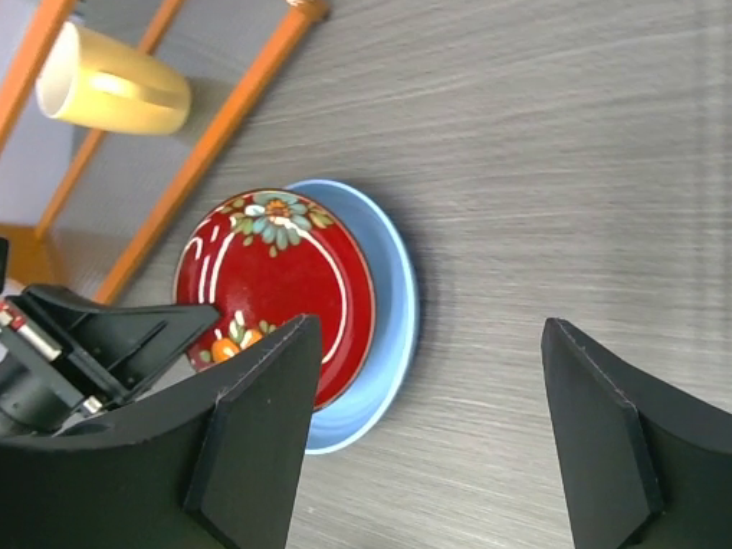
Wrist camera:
**Suppose a fan blew on the yellow mug from the side that faces the centre of the picture. Which way would it get pushed, right or left?**
left

**If you stood behind the camera looking the way it points, which hand would be on the side of the yellow mug: left or right?**
left

